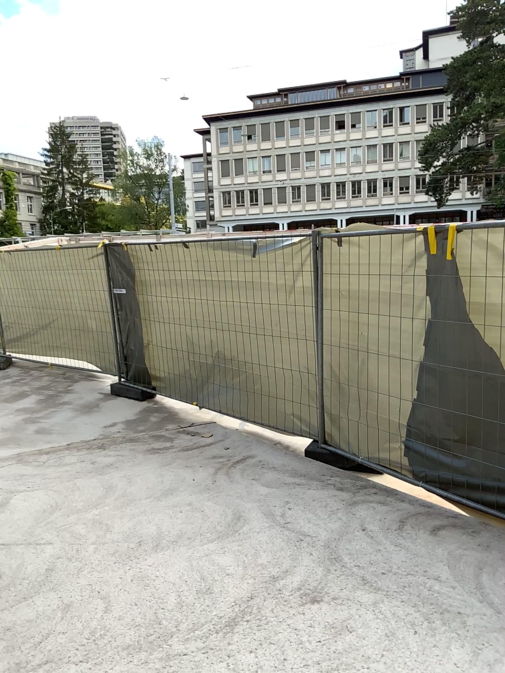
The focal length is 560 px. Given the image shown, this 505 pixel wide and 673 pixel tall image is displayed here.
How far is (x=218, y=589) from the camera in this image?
274cm

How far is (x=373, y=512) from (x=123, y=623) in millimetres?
1696

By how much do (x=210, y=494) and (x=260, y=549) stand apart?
3.04ft

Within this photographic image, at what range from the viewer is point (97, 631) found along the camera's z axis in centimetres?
246

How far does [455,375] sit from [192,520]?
196cm

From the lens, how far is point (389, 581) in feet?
8.98

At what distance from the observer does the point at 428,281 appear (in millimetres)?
3752

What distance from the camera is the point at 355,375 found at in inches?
182

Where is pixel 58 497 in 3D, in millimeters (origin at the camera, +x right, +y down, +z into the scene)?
(-1429, 1186, 4094)

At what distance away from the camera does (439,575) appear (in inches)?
109

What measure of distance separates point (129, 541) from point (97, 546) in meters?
0.18

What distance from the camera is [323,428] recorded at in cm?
491

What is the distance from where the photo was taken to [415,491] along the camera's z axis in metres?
3.89

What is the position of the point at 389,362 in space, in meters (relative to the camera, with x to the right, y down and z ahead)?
(1.05, 0.22, 4.33)

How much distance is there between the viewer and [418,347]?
4.12m

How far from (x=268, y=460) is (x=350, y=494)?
3.27 ft

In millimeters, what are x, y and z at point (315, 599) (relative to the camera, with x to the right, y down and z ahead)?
(290, 1240, 2623)
